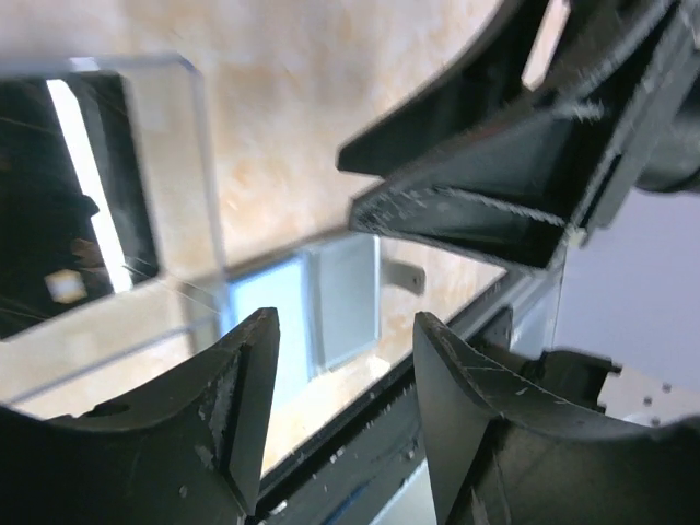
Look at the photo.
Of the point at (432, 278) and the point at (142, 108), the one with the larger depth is the point at (432, 278).
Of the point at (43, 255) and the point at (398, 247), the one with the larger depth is the point at (398, 247).
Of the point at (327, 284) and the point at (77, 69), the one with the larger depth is the point at (327, 284).
